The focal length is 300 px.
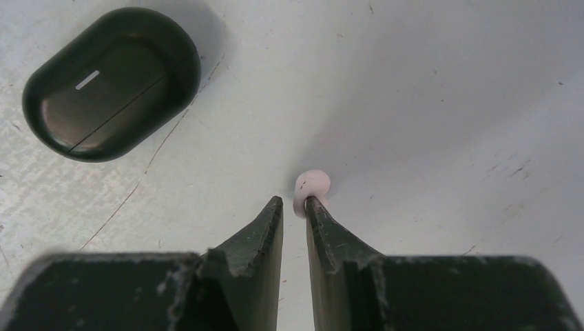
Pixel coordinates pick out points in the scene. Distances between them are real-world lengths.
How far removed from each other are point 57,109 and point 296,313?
181 millimetres

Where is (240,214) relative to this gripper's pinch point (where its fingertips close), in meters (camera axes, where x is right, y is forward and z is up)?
(-0.029, 0.011, -0.009)

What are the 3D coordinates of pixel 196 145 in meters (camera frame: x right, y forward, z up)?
(-0.046, 0.139, 0.009)

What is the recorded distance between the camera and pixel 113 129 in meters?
0.108

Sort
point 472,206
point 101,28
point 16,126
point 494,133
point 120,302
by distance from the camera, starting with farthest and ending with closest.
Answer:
1. point 472,206
2. point 494,133
3. point 16,126
4. point 101,28
5. point 120,302

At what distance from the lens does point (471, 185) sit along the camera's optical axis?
184 millimetres

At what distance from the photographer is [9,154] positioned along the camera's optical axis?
0.125m

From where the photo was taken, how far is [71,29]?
4.33 inches

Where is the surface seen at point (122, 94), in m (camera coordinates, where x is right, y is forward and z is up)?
(-0.060, 0.102, 0.025)

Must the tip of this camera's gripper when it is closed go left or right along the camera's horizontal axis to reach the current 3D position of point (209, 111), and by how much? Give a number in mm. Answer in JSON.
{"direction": "left", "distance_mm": 38}

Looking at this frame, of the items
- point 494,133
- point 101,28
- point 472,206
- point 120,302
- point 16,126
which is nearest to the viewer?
point 120,302

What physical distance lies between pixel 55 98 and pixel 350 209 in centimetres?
14.5

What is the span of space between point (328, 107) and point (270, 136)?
32mm

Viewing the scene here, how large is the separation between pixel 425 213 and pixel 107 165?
0.179 meters

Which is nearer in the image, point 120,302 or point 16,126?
point 120,302

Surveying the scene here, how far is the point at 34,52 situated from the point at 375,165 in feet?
0.518

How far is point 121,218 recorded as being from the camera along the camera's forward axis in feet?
0.487

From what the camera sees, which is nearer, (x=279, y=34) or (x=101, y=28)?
(x=101, y=28)

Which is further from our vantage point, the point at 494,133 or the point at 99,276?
the point at 494,133

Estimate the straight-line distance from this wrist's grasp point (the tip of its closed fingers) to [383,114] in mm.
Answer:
64

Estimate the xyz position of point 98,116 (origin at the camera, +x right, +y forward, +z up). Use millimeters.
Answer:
(-69, 104, 18)

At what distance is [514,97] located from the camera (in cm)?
16.2

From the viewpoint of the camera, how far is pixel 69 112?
0.333 feet

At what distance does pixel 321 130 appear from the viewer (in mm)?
148

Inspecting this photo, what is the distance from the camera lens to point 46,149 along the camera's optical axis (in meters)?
0.127

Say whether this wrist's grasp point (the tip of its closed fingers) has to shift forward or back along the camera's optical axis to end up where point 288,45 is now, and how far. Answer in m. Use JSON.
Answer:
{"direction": "back", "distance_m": 0.022}

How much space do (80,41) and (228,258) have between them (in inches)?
3.46
